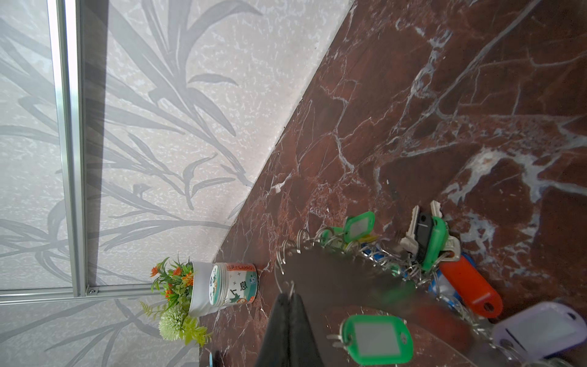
The physical width of the red key @ (x=480, y=296) comes out to 2.2 cm.
Along the camera's viewing axis, the red key @ (x=480, y=296) is 15.8 cm out.
